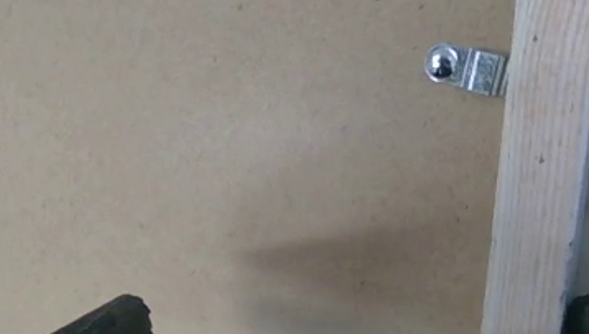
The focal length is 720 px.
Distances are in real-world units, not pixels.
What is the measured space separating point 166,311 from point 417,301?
0.072 m

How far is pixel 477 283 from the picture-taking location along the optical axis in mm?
150

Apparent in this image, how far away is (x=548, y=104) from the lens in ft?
0.422

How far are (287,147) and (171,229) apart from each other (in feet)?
0.139

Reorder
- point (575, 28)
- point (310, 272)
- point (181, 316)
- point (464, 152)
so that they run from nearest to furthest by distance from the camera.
point (575, 28) < point (464, 152) < point (310, 272) < point (181, 316)

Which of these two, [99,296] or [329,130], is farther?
[99,296]

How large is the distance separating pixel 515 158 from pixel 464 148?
0.054ft

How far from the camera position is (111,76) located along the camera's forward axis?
19.0 centimetres

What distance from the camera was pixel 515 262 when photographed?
13.5 cm

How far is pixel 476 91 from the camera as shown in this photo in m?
0.143

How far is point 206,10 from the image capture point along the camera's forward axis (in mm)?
174

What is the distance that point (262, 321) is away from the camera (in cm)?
18.1

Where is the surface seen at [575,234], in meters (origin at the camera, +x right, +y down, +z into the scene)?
(0.053, 0.013, 0.130)

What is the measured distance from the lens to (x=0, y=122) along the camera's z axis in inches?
8.27

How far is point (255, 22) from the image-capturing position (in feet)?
0.546

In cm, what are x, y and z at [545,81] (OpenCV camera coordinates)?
(4.6, -1.6, 12.8)

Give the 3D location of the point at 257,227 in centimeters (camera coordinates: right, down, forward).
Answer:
(-0.9, 1.5, 17.6)

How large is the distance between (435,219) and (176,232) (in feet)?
0.233

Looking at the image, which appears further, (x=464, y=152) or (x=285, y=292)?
(x=285, y=292)

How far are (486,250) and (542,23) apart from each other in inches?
1.90

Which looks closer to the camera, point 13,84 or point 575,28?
point 575,28

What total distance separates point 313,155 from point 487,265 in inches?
1.83

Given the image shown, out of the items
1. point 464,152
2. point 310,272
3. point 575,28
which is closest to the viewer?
point 575,28
